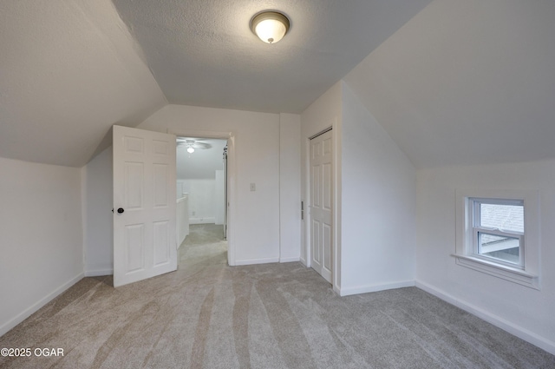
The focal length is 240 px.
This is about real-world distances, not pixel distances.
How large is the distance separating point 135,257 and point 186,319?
4.16 ft

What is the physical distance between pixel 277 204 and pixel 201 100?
181 cm

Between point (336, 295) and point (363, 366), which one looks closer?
point (363, 366)

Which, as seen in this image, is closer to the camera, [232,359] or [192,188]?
[232,359]

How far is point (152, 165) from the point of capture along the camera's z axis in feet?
9.93

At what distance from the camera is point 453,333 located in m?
1.87

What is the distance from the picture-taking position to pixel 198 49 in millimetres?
2014

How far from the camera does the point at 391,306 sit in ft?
7.53

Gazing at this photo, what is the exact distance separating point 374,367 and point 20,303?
288 centimetres

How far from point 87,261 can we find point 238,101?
2.87 meters

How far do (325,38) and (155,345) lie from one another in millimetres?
2647

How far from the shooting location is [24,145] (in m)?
2.00

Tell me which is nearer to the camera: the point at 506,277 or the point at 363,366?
the point at 363,366

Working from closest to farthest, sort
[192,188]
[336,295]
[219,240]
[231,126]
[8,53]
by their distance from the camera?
[8,53], [336,295], [231,126], [219,240], [192,188]

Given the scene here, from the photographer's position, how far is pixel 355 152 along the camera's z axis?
2.58 metres

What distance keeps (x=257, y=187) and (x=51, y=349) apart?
8.38ft

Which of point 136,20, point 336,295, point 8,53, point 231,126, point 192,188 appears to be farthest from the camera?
point 192,188

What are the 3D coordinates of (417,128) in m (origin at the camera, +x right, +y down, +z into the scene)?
(1.37, -0.55, 2.33)

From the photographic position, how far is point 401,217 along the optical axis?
2.76m

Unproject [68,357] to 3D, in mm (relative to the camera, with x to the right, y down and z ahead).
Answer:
(-1420, 1175, 1620)

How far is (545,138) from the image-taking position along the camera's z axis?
1.63 m

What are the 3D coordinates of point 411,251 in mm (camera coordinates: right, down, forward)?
(1578, 786, 2803)

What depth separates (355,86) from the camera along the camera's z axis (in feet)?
8.15
